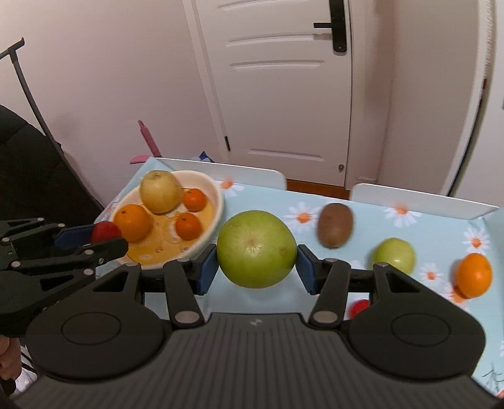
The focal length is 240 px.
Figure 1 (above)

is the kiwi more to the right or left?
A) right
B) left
A
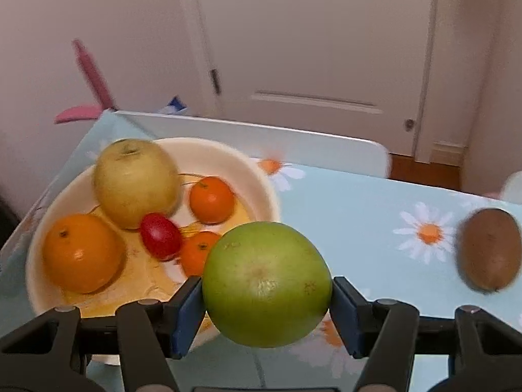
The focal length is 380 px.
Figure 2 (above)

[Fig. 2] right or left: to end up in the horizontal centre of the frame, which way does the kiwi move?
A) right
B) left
B
